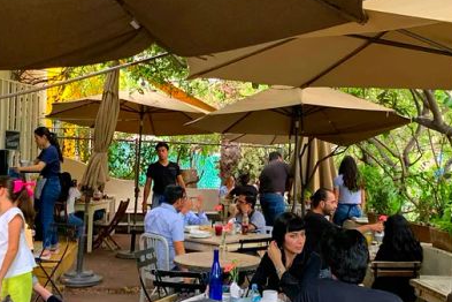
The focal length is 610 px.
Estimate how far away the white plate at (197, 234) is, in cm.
731.6
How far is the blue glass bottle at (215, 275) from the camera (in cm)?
399.6
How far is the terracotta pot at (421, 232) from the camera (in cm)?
665.2
